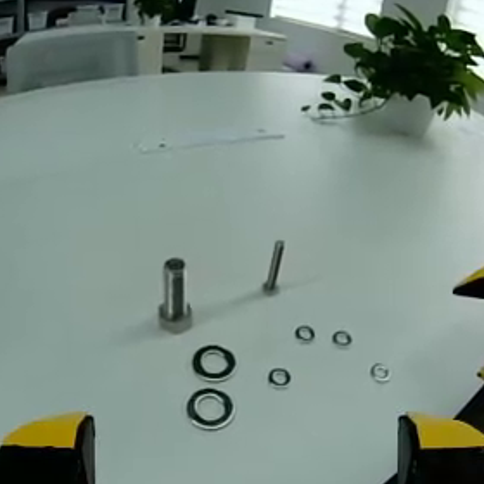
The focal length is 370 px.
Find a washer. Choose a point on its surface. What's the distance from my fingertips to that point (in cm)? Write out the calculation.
Where the fingertips would meet: at (245, 431), depth ~ 11.6 cm
Washer: at (201, 394), depth ~ 27.8 cm
Forward = object depth - fingertip depth = 27.8 - 11.6 = 16.2 cm
Right of the fingertips ~ -3.1 cm
Down from the fingertips ~ 5.0 cm
Distance = sqrt(forward**2 + right**2 + down**2) = sqrt(16.2**2 + (-3.1)**2 + 5.0**2) = 17.2 cm
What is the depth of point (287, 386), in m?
0.294
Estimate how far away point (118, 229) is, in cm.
43.1
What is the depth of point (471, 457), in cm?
7.2
